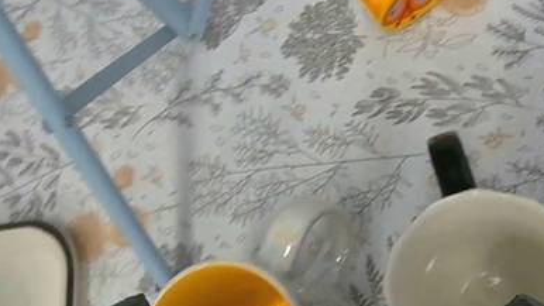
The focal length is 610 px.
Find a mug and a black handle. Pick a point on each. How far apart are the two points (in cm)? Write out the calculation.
Mug: pixel (462, 278), depth ≈ 33.7 cm
Black handle: pixel (450, 162), depth ≈ 27.2 cm
Gap in the image plane ≈ 6.0 cm
Depth gap = 33.7 - 27.2 = 6.5 cm
Distance = √(gap in the image plane² + depth gap²) = √(6.0² + 6.5²) = 8.8 cm
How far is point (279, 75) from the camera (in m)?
0.43
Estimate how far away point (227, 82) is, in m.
0.44
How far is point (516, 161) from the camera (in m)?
0.36
